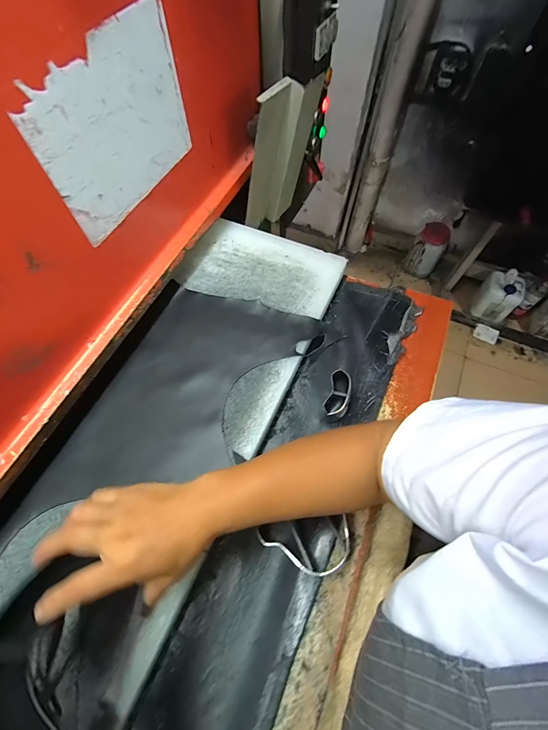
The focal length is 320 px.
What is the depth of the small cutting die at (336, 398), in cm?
51.9
